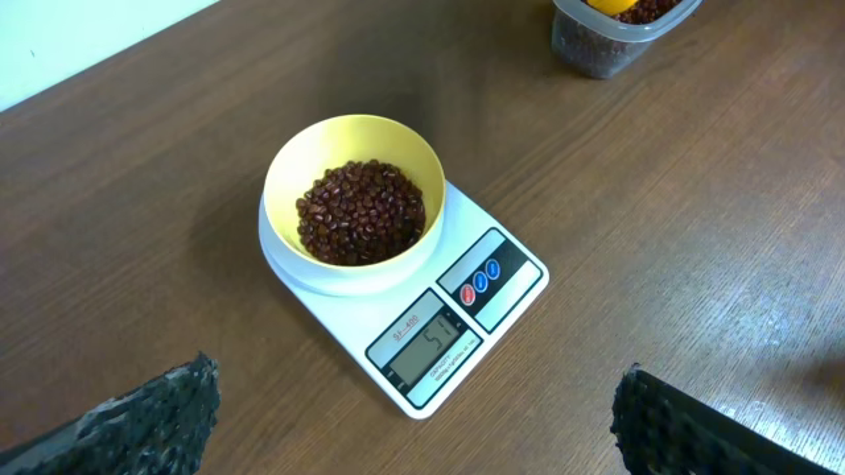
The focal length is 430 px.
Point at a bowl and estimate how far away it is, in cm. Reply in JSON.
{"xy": [350, 137], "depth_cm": 32.1}
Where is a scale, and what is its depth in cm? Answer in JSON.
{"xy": [417, 331], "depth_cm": 30.8}
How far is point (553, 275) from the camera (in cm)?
35.2
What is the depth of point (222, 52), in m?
0.455
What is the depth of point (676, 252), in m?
0.364
